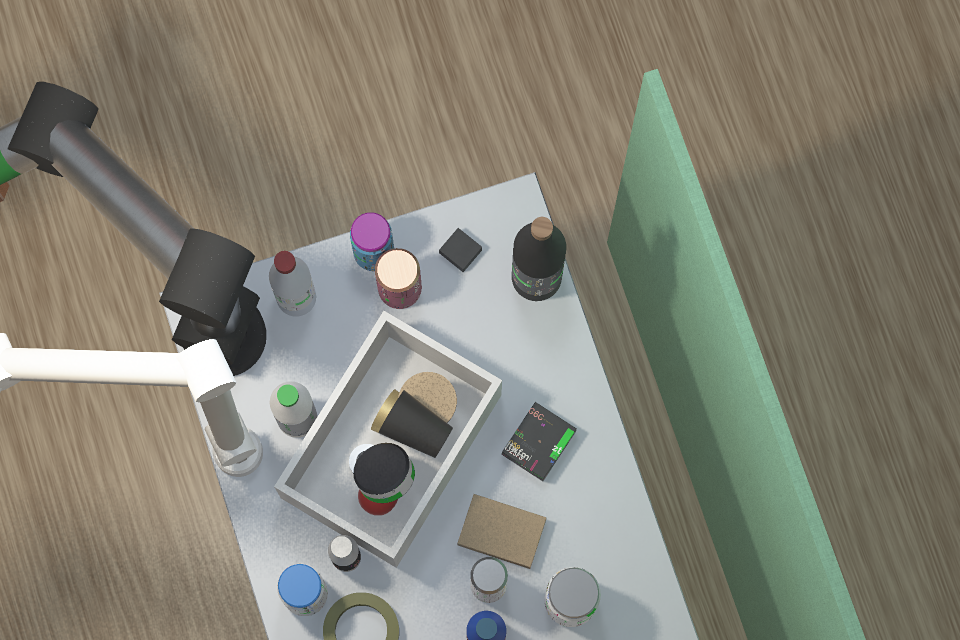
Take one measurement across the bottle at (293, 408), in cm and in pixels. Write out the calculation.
True span ≈ 5.7 cm
Opposite edges: (275, 417), (312, 401)
Span in the image = √((312 − 275)² + (417 − 401)²) = 40 px
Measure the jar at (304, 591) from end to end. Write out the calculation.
True span ≈ 7.9 cm
Opposite edges: (286, 568), (318, 610)
Span in the image = √((318 − 286)² + (610 − 568)²) = 53 px
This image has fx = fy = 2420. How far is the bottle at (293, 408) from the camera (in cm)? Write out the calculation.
Distance = focal length × true span ÷ span in the image = 2420 × 5.7 ÷ 40 = 344.9 cm
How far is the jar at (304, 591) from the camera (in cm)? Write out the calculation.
Distance = focal length × true span ÷ span in the image = 2420 × 7.9 ÷ 53 = 360.7 cm
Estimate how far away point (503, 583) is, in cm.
340.8
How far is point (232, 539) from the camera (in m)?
4.24
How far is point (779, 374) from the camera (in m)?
4.30
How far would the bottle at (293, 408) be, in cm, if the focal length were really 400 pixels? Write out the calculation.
Distance = focal length × true span ÷ span in the image = 400 × 5.7 ÷ 40 = 57.0 cm
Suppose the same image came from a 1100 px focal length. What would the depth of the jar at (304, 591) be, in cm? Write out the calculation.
Distance = focal length × true span ÷ span in the image = 1100 × 7.9 ÷ 53 = 164.0 cm
